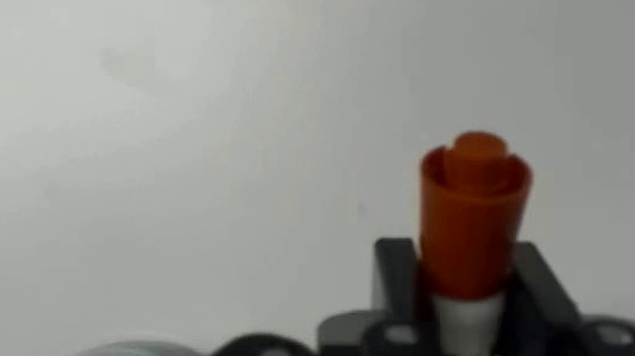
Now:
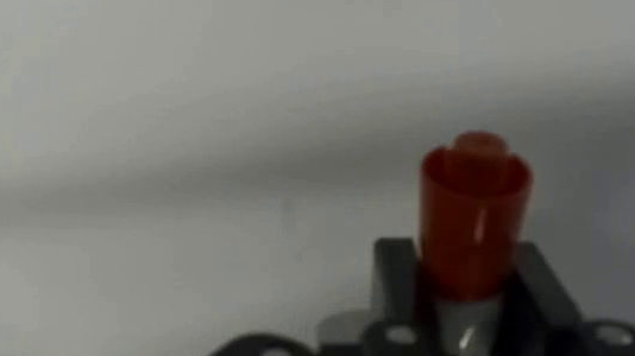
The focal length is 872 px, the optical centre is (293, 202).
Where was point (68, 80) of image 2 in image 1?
[230, 148]
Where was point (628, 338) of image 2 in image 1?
on the gripper
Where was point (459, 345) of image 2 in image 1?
on the gripper
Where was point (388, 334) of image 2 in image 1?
on the gripper
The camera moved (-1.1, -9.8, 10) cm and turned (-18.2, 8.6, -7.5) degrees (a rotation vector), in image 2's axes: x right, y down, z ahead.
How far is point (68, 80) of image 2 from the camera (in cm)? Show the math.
Match in image 1: (230, 148)
Lens distortion: small
With the camera's turn undone = (230, 148) rotated by (18.2, -8.6, 7.5) degrees = (113, -168)
Disparity in y = -168 - 80 = -248 px
Pixels from centre = -168 - 202 = -370 px
Depth = (focal length · move down - pixels from centre · move ahead) / disparity = (872 · (-9.8) - (-370) · 10) / (-248) = (-8545.6 - (-3700)) / (-248) = -4845.6 / (-248) = 19.5 cm
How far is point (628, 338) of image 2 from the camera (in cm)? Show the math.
Match in image 1: it moves with the camera, so can't triangulate
Depth by eye ≈ 12.7 cm
